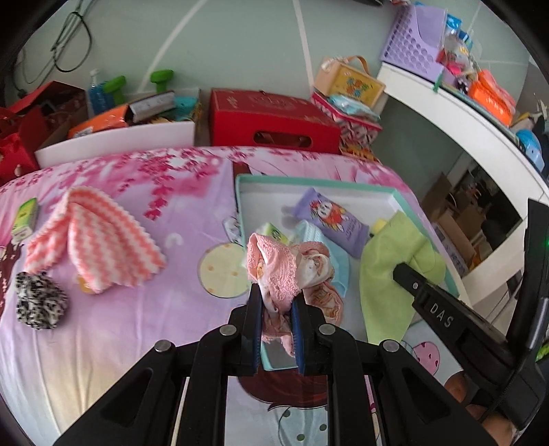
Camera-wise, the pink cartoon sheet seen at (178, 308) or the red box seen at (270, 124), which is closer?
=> The pink cartoon sheet
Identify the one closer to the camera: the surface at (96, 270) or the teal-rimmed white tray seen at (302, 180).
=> The surface at (96, 270)
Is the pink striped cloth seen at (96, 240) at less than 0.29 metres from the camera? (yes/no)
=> Yes
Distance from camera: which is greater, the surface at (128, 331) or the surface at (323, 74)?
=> The surface at (323, 74)
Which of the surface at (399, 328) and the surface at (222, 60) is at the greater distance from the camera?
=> The surface at (222, 60)
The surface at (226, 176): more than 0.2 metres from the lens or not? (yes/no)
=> Yes
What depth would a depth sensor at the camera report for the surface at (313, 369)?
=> Roughly 0.064 metres
